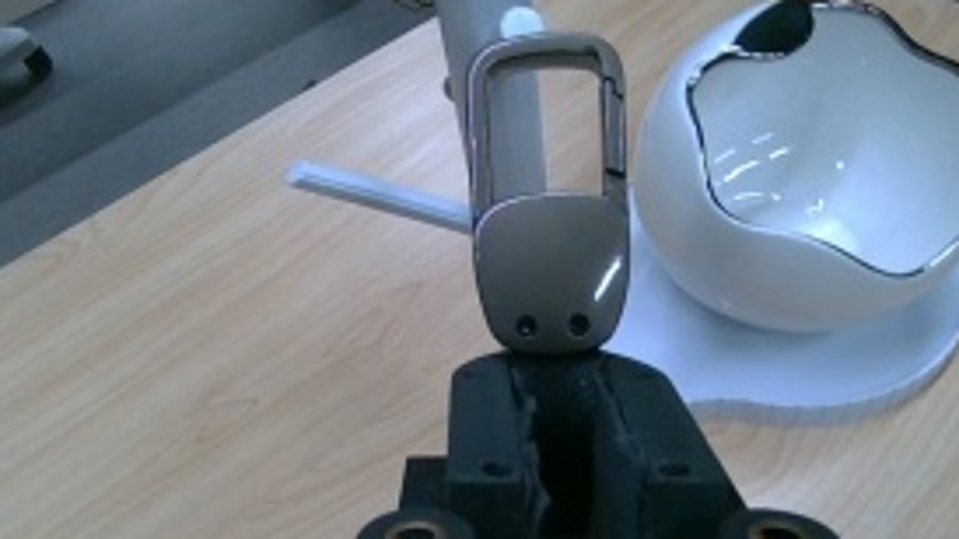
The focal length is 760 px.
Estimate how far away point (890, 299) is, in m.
0.270
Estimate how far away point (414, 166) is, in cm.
43.5
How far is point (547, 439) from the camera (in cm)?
11.1
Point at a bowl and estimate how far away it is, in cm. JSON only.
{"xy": [813, 187], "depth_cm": 34.2}
